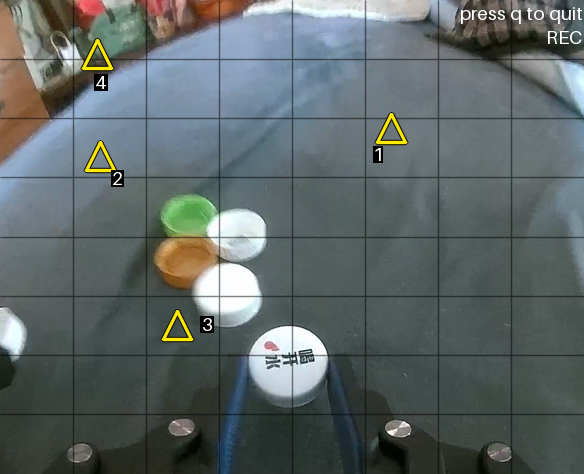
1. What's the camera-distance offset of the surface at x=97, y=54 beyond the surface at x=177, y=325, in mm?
846 mm
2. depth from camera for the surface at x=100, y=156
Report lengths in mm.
269 mm
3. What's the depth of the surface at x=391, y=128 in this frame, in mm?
261 mm
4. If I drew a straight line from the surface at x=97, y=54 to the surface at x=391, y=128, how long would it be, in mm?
1241 mm
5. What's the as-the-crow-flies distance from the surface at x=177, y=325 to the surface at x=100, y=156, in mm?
204 mm
